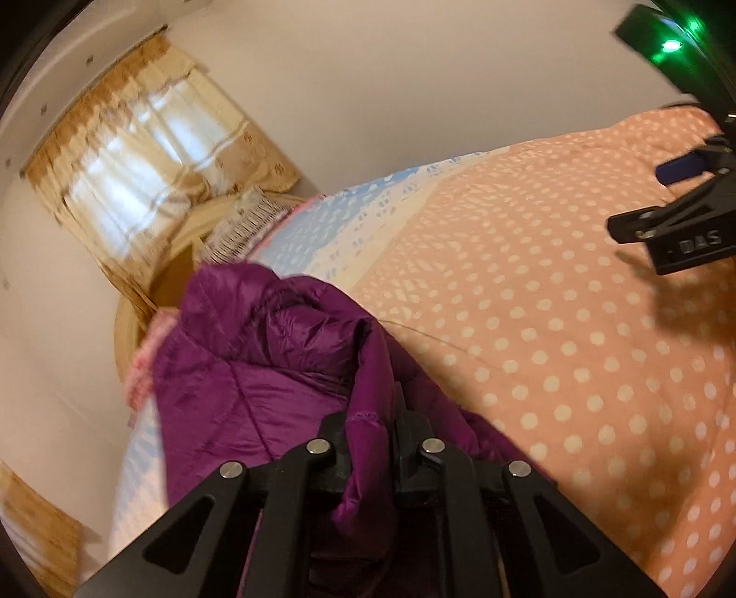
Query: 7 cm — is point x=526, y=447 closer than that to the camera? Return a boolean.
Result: False
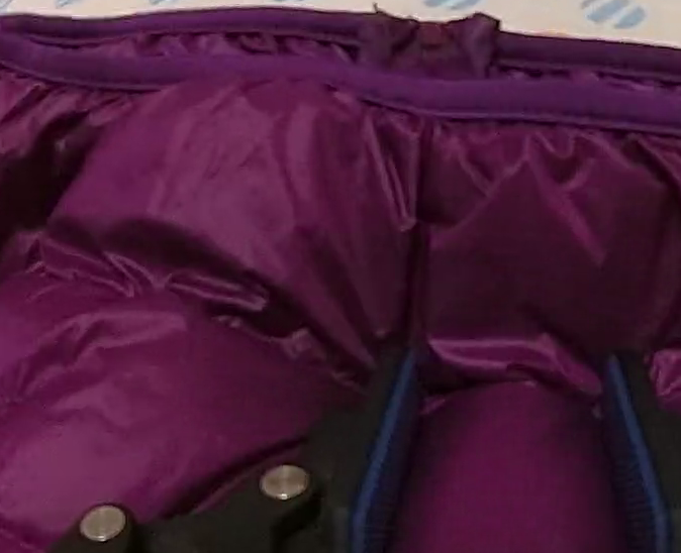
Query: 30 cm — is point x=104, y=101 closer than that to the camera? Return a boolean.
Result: True
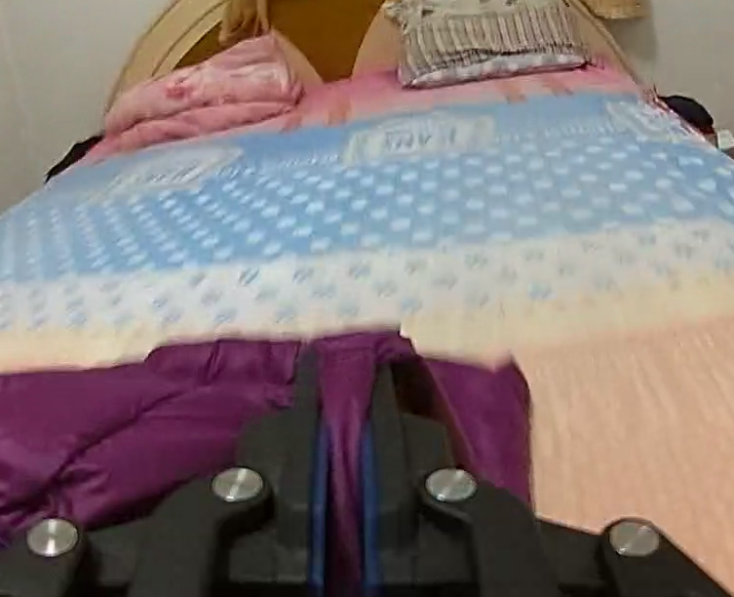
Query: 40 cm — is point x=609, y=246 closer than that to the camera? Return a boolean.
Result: False
